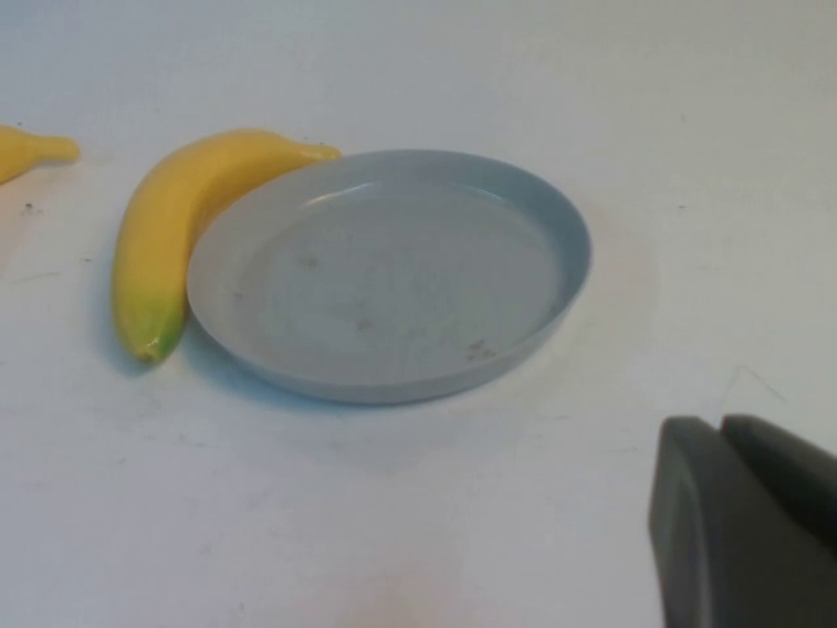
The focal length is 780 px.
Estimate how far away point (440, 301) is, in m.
0.35
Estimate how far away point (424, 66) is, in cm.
56.6
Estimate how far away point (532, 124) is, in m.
0.49
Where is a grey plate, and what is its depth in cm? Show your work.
Pixel: (392, 274)
Edges: (188, 278), (585, 278)
Size in pixels = 585 - 188 = 397 px
Real size ≈ 17.7 cm
Depth = focal length × real size / size in pixels = 780 × 17.7 / 397 = 34.8 cm
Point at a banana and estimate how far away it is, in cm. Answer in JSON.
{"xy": [169, 224], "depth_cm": 36.9}
